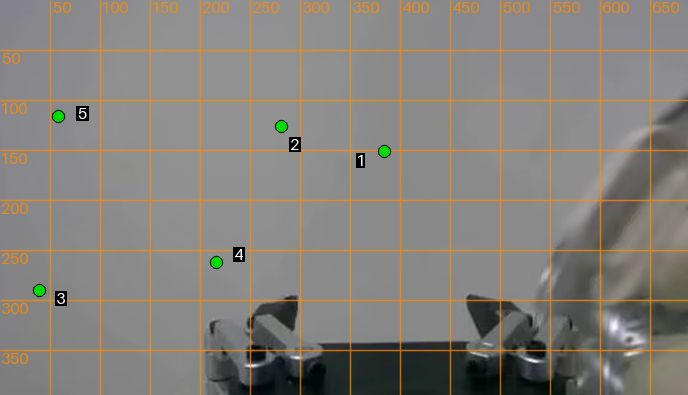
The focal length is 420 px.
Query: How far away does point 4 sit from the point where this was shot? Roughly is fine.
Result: Around 51 cm.
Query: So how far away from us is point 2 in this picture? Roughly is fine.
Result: Around 51 cm.
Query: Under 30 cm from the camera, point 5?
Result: No.
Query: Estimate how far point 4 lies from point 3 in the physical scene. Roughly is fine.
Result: Around 23 cm.
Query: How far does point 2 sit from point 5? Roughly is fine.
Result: Around 29 cm.
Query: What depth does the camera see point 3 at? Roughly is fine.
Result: Around 54 cm.
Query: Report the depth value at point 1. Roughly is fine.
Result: Around 49 cm.
